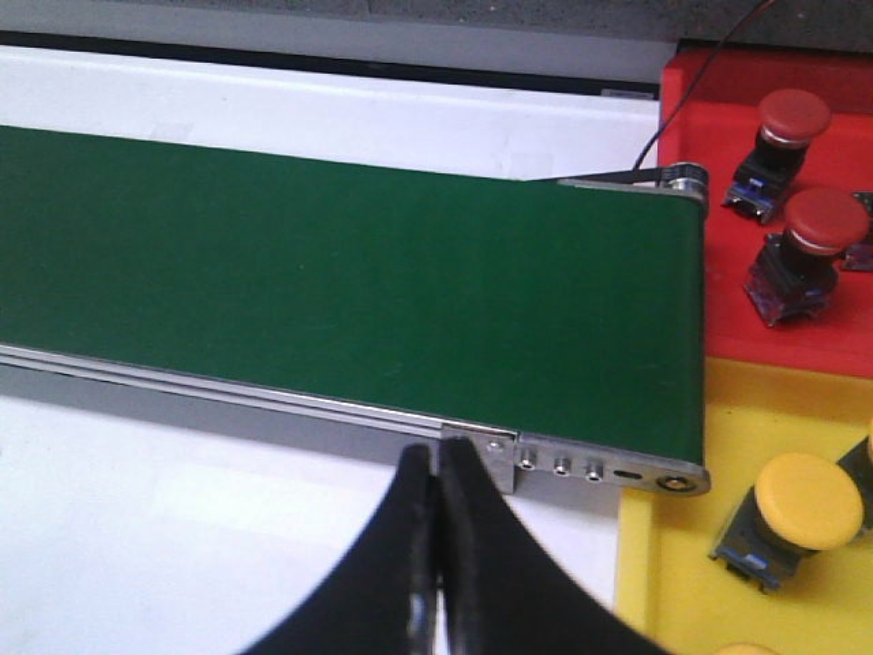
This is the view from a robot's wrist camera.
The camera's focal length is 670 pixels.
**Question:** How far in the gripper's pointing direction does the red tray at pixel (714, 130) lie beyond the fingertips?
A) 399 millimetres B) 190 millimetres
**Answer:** A)

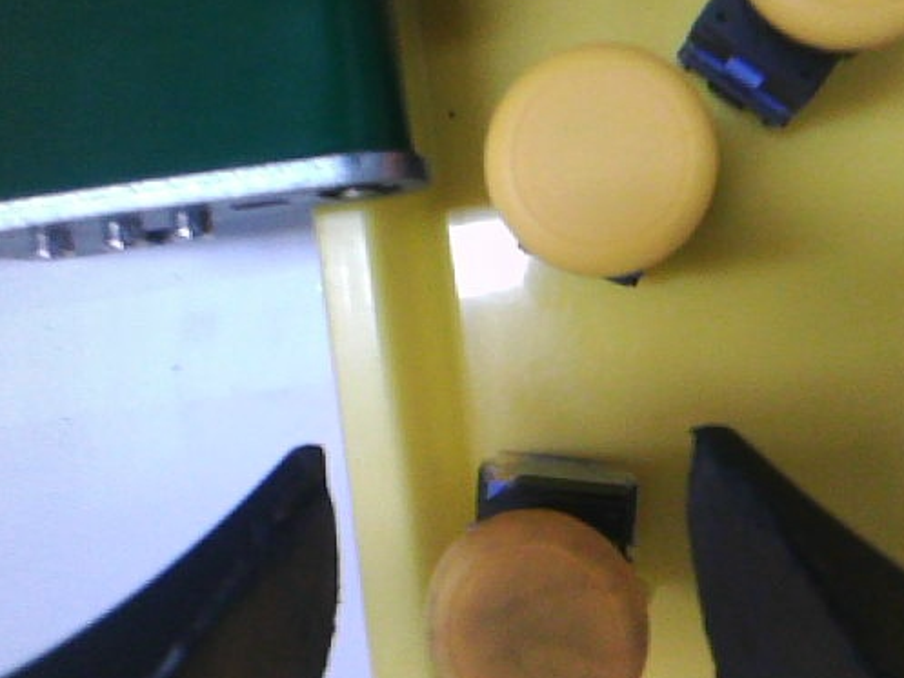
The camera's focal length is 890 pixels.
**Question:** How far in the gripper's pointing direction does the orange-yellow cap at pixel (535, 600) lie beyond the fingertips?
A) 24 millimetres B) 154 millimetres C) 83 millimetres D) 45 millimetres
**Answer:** A)

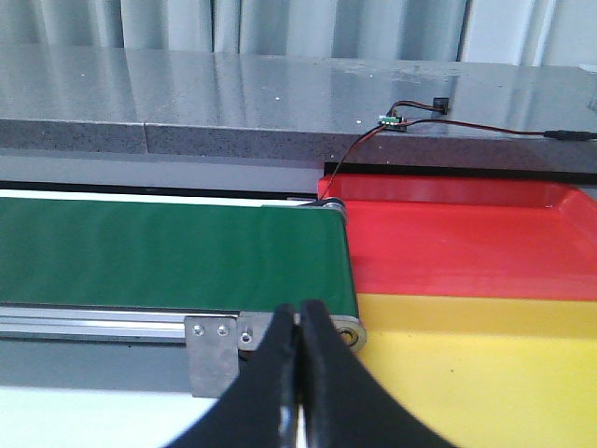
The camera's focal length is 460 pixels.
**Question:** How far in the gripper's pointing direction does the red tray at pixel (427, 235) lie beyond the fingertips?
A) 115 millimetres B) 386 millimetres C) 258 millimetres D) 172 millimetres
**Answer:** B)

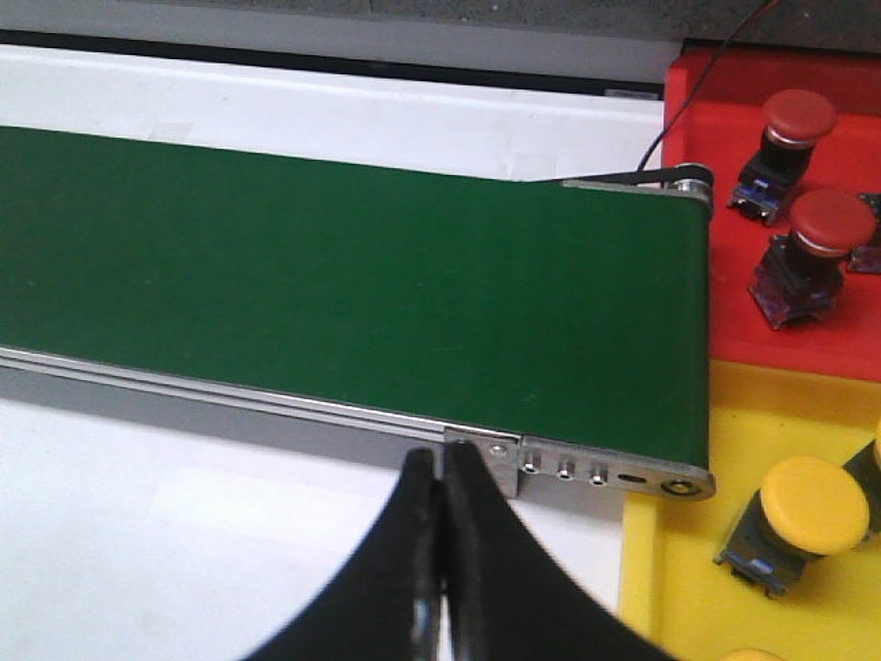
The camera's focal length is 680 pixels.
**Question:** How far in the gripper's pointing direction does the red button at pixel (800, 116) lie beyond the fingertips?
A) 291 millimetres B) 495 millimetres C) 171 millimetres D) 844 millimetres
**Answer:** A)

